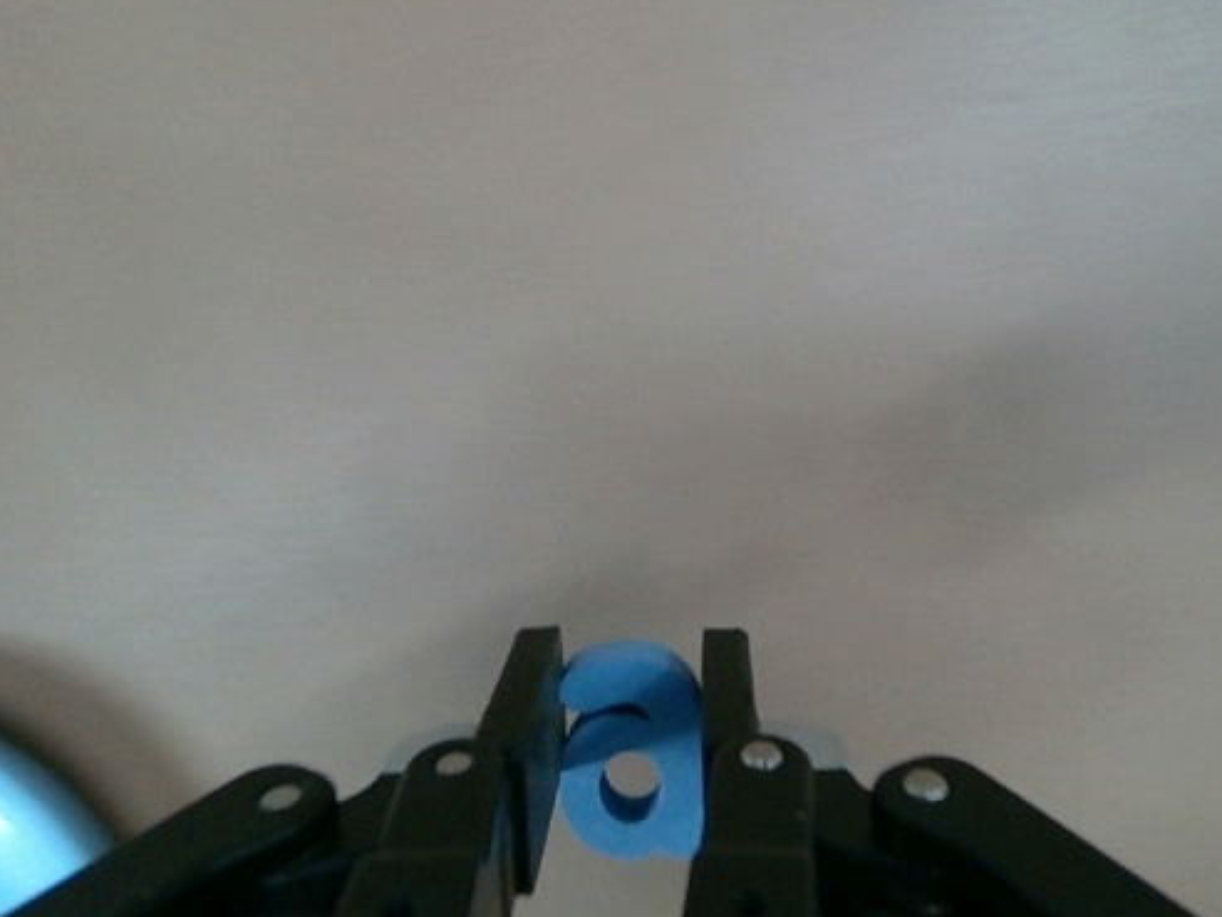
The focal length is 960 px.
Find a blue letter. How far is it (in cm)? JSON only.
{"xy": [633, 739], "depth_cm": 14.6}
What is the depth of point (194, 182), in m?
0.264
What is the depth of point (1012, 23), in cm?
22.7
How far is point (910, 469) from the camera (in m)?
0.236
